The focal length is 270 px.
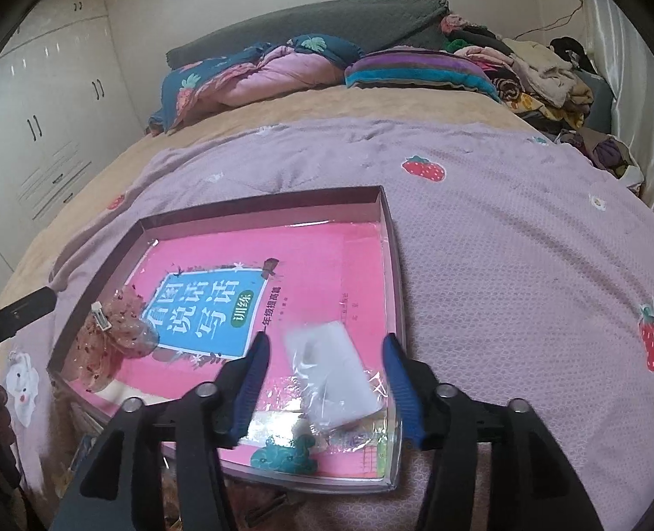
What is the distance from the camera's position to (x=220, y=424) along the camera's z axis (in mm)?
62

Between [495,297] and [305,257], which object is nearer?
[495,297]

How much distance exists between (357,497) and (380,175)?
316mm

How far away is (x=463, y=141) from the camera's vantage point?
0.369 meters

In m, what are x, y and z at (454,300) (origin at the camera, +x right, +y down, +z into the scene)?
(0.091, 0.024, 0.172)

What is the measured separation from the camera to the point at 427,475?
9.9cm

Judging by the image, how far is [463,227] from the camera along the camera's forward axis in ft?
0.725

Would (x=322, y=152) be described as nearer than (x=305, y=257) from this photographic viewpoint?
No

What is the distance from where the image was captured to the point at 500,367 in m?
0.130

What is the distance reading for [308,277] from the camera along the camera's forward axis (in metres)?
0.212

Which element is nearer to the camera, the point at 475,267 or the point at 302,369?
the point at 302,369

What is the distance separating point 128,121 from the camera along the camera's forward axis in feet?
5.876

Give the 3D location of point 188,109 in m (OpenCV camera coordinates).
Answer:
(-0.648, -0.742, 0.962)

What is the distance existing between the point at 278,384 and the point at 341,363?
42mm

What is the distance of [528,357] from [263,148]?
47.7 cm

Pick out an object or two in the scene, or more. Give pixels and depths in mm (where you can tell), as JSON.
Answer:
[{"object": "grey headboard", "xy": [310, 29]}, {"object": "clear earring packet", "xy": [335, 371]}, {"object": "lilac strawberry blanket", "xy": [500, 248], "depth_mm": 196}]

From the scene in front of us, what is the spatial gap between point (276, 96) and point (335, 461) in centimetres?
126.7

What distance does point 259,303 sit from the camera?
19.7 centimetres
